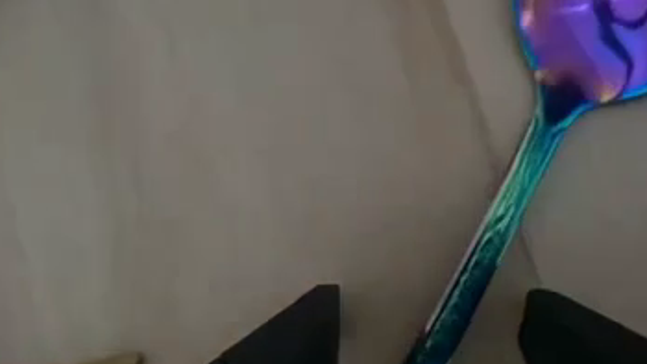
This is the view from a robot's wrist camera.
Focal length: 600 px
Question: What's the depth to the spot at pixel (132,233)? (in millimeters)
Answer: Depth: 114 mm.

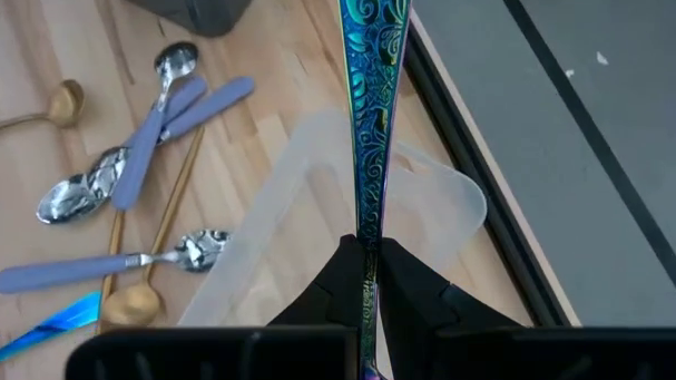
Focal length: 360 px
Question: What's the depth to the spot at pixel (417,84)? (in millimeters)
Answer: Depth: 347 mm.

